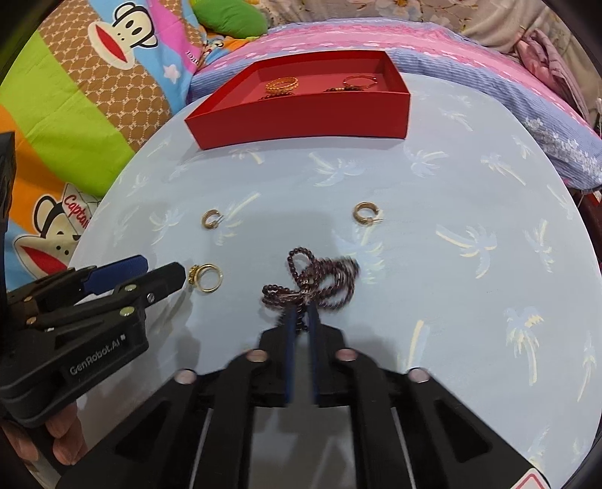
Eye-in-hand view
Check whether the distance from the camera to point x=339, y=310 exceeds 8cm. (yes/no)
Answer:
Yes.
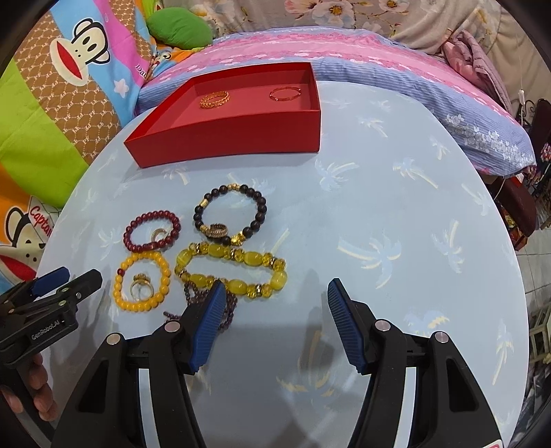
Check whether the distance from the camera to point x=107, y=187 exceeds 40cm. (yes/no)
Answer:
No.
